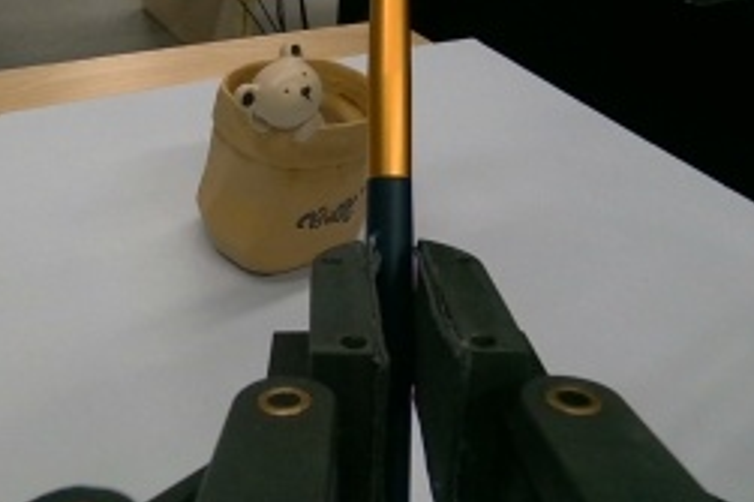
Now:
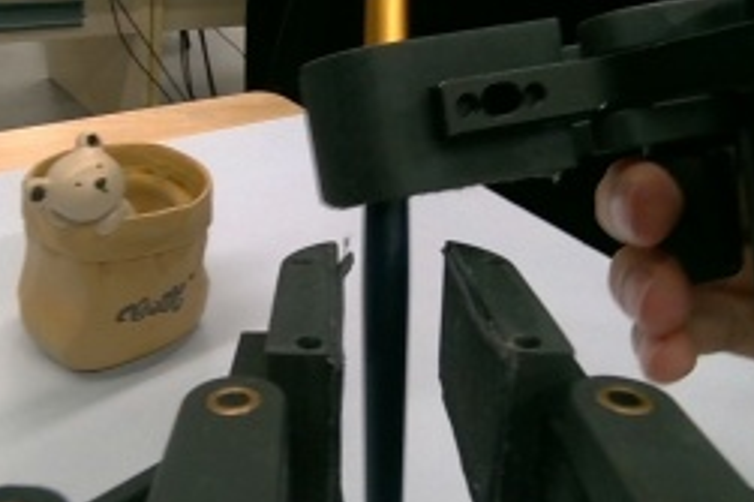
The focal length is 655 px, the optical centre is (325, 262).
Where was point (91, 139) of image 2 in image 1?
[294, 50]
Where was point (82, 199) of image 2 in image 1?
[286, 106]
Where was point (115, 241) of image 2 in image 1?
[307, 150]
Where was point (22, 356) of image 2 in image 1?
[202, 255]
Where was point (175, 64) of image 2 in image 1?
out of view
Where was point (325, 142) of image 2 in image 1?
moved
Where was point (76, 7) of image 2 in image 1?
out of view
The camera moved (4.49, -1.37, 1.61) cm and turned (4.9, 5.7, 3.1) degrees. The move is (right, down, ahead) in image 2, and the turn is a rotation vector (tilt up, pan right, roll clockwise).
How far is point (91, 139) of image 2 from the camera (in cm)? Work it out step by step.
Same point in image 1: (294, 50)
Lens distortion: small
Corrected for the turn = (294, 50) rotated by (-4.9, -5.7, -3.1) degrees = (220, 112)
Disparity in x = 220 - 91 = 129 px
Pixels from centre = 220 - 325 = -105 px
Depth = (focal length * move right - pixels from centre * move ahead) / disparity = (655 * 4.49 - (-105) * 1.61) / 129 = (2940.95 - (-169.05)) / 129 = 3110 / 129 = 24.1 cm
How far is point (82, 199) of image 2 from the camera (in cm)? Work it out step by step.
Same point in image 1: (286, 106)
Lens distortion: small
Corrected for the turn = (286, 106) rotated by (-4.9, -5.7, -3.1) degrees = (214, 167)
Disparity in x = 214 - 82 = 132 px
Pixels from centre = 214 - 325 = -111 px
Depth = (focal length * move right - pixels from centre * move ahead) / disparity = (655 * 4.49 - (-111) * 1.61) / 132 = (2940.95 - (-178.71)) / 132 = 3119.66 / 132 = 23.6 cm
